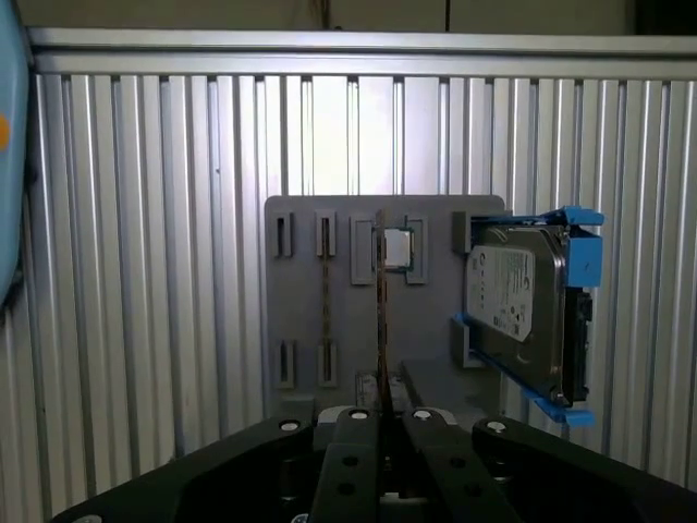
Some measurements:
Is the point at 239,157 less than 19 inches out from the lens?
yes
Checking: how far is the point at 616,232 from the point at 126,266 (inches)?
Straight line: 17.0 inches.
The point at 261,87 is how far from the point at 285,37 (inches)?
Around 1.7 inches.
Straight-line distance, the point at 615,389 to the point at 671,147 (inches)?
That's roughly 8.8 inches.
